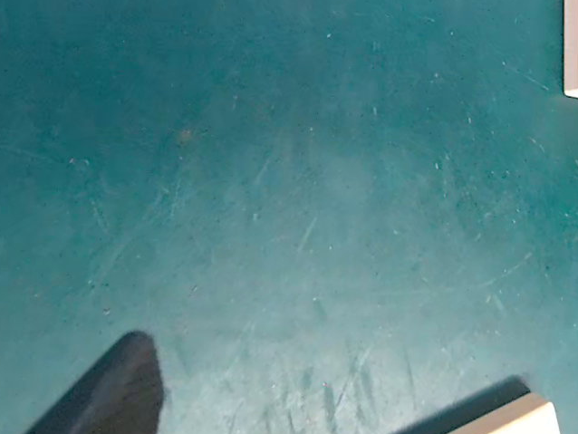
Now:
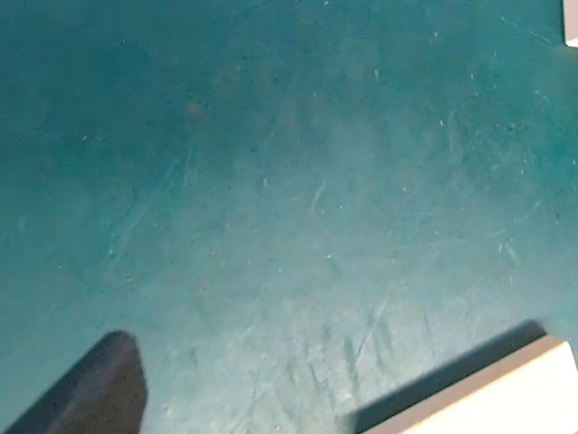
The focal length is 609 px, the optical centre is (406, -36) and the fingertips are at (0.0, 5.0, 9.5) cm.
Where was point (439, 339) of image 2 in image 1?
[421, 391]
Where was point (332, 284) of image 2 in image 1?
[317, 328]
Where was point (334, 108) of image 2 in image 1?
[330, 143]
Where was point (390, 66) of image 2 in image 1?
[389, 104]
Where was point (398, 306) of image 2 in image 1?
[381, 355]
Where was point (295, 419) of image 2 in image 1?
out of view
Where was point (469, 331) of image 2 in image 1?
[452, 385]
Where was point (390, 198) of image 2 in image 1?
[380, 241]
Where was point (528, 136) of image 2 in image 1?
[522, 185]
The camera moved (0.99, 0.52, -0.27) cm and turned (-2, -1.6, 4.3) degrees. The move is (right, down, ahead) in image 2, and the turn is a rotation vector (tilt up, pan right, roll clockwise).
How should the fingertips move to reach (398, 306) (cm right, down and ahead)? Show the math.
In image 1: (381, 355)
Lens distortion: small
Corrected for the turn = (381, 355) rotated by (2, 1.6, -4.3) degrees = (426, 326)
Shift in x = 426 - 398 = 28 px
Pixels from centre = 426 - 406 = 20 px
Depth = (focal length · move right - pixels from centre · move ahead) / shift = (609 · 0.99 - 20 · (-0.27)) / 28 = (602.91 - (-5.4)) / 28 = 608.31 / 28 = 21.7 cm
Right of the camera ≈ -0.3 cm
Down from the camera ≈ 11.4 cm
Offset = (right, down, depth) - fingertips = (-0.3, 11.4, 21.7) - (0.0, 5.0, 9.5) = (-0.3, 6.4, 12.2) cm
Would closing now pinch that exact spot? no
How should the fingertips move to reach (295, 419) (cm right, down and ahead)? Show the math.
In image 1: out of view, so can't triangulate
Depth by eye ≈ 20.6 cm
Right of the camera ≈ -3.8 cm
Down from the camera ≈ 14.4 cm
Offset = (right, down, depth) - fingertips = (-3.8, 14.4, 20.6) - (0.0, 5.0, 9.5) = (-3.8, 9.4, 11.1) cm
Would closing now pinch that exact spot? no
